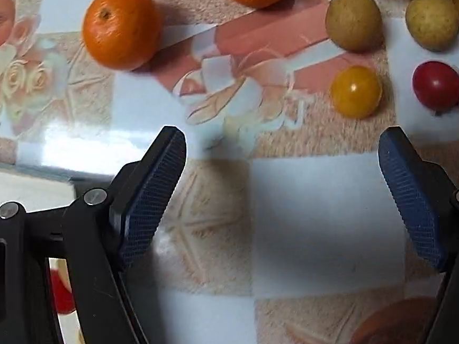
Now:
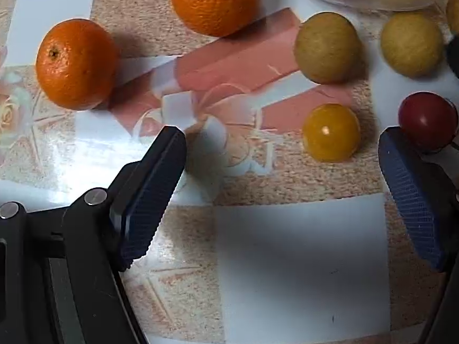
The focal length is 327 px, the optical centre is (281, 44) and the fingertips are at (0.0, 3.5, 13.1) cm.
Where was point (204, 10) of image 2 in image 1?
out of view
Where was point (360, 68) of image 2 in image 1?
[379, 40]
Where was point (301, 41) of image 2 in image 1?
[333, 11]
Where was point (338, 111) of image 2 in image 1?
[363, 71]
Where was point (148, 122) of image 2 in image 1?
[188, 83]
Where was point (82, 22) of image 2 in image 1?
out of view
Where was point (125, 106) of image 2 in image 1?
[166, 68]
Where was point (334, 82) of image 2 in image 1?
[357, 51]
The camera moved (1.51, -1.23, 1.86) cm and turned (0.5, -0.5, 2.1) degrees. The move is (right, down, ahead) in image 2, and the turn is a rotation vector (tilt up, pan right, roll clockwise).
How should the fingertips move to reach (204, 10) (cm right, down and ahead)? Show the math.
Match in image 1: out of view, so can't triangulate
Estimated depth ≈ 11.8 cm
Right of the camera = (x − centre x) × depth / focal length = (204 − 281) × 11.8 / 327 = -2.8 cm
Down from the camera = (y − centre y) × depth / focal length = (10 − 44) × 11.8 / 327 = -1.2 cm
Offset = (right, down, depth) − fingertips = (-2.8, -1.2, 11.8) − (0.0, 3.5, 13.1) = (-2.8, -4.7, -1.3) cm
Between the fingers? no
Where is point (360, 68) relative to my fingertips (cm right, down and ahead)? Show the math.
Match in image 1: (379, 40)
Lens distortion: small
Corrected for the turn = (379, 40) rotated by (-0.5, 0.5, -2.1) degrees = (382, 39)
Disparity in y = 39 − 68 = -29 px
Pixels from centre = 39 − 44 = -5 px
Depth = (focal length × move down − pixels from centre × move ahead) / disparity = (327 × (-1.23) − (-5) × 1.86) / (-29) = (-402.21 − (-9.3)) / (-29) = -392.91 / (-29) = 13.5 cm
Right of the camera = (x − centre x) × depth / focal length = (360 − 281) × 13.5 / 327 = 3.3 cm
Down from the camera = (y − centre y) × depth / focal length = (68 − 44) × 13.5 / 327 = 1.0 cm
Offset = (right, down, depth) − fingertips = (3.3, 1.0, 13.5) − (0.0, 3.5, 13.1) = (3.3, -2.5, 0.4) cm
Between the fingers? no
